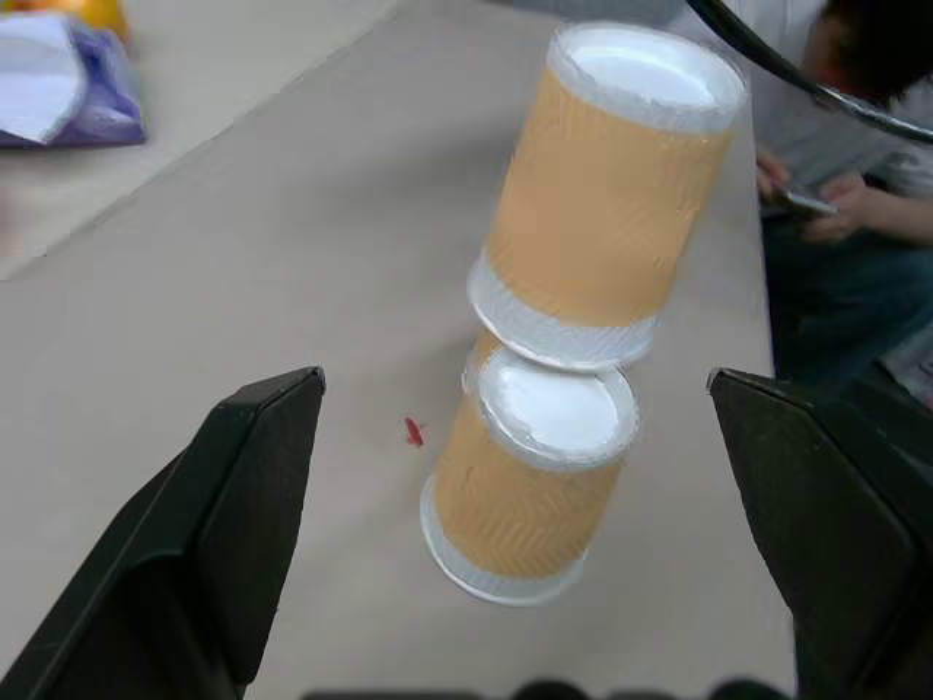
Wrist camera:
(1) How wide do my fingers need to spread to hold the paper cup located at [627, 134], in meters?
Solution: Probably around 0.054 meters.
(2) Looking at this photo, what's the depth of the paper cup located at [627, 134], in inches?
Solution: Roughly 5.4 inches.
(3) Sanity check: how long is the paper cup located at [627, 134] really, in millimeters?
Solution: close to 102 millimeters
